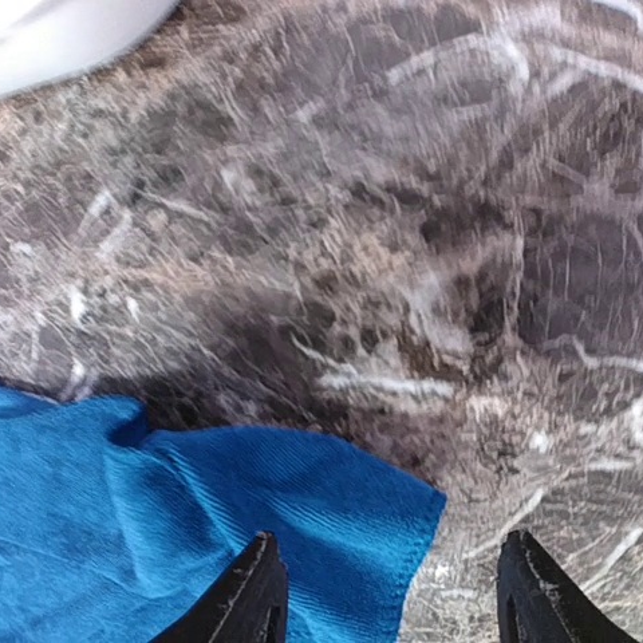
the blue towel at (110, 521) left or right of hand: left
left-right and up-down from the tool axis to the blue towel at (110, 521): left: 12.3 centimeters, down: 6.1 centimeters
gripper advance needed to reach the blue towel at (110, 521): 4.6 centimeters
